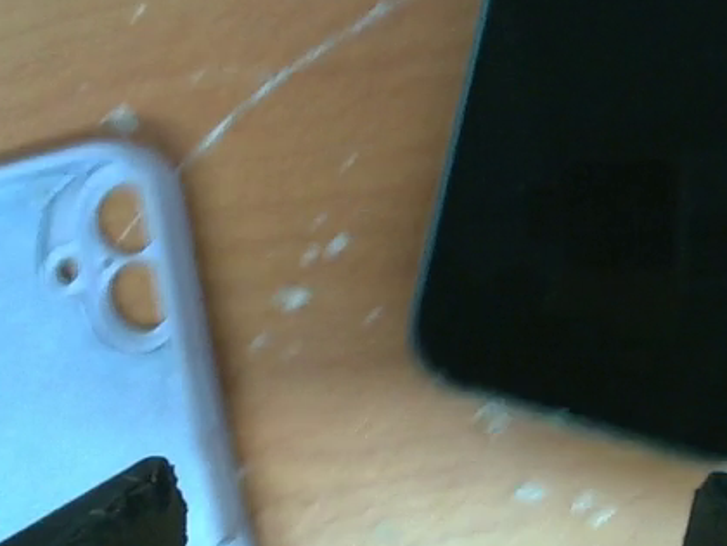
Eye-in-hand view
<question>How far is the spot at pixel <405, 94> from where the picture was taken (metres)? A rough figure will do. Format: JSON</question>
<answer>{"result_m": 0.14}</answer>
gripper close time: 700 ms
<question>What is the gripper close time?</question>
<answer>700 ms</answer>
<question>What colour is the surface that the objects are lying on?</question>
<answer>The surface is an orange-brown colour.</answer>
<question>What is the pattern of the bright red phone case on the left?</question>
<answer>The case is pale blue-lilac, not red.</answer>
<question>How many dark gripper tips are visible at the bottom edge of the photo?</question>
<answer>Two</answer>
